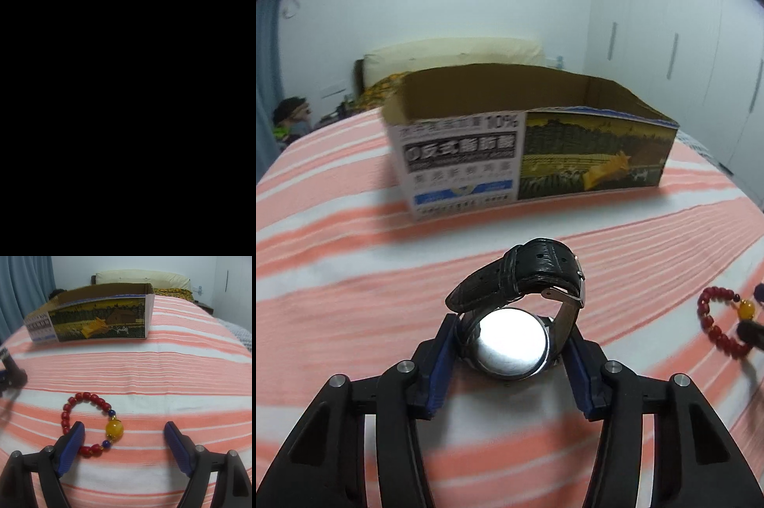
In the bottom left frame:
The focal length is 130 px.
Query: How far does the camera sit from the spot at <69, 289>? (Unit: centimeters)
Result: 164.7 cm
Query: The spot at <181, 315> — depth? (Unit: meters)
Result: 0.304 m
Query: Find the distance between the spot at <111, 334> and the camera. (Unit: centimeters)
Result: 20.9 cm
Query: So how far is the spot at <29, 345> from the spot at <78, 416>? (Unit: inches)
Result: 10.9 in
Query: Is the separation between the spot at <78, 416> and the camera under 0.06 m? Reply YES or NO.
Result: NO
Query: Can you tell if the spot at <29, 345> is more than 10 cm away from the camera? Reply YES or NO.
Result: YES
